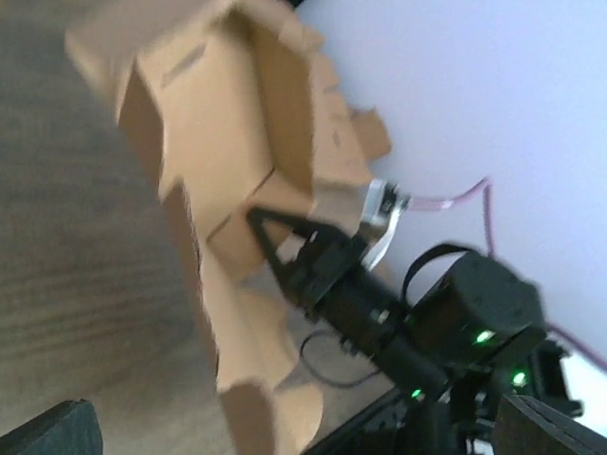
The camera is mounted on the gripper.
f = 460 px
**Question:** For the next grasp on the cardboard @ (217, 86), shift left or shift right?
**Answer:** Left, judging by the image.

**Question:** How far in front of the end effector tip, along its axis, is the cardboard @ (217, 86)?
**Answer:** 8.7 in in the pointing direction.

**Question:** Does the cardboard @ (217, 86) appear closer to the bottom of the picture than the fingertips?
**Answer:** No.

